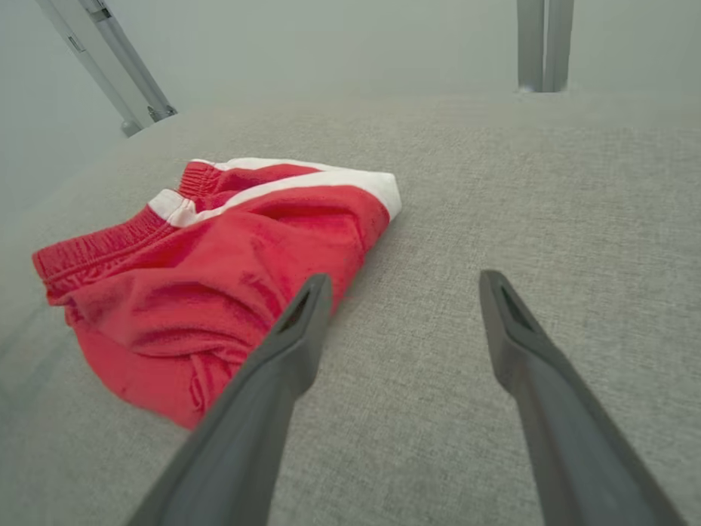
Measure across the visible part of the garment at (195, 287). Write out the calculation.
Physical size ≈ 18.1 cm
Endpoints: (86, 358), (375, 172)
Size in pixels = sqrt((375 - 86)^2 + (358 - 172)^2) = 344 px
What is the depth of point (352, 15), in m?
0.651
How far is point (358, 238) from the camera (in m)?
0.188
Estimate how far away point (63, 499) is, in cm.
17.1
